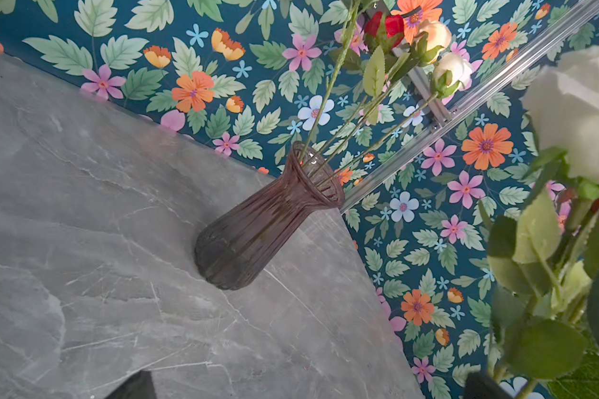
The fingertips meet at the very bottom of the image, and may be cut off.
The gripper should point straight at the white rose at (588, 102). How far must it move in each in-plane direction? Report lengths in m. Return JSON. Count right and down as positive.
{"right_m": 0.112, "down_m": -0.066}
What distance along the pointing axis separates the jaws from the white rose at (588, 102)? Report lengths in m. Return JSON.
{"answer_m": 0.072}
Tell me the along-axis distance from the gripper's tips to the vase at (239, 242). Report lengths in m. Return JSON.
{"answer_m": 0.305}
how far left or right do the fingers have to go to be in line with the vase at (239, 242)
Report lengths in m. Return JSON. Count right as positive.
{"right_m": -0.102}
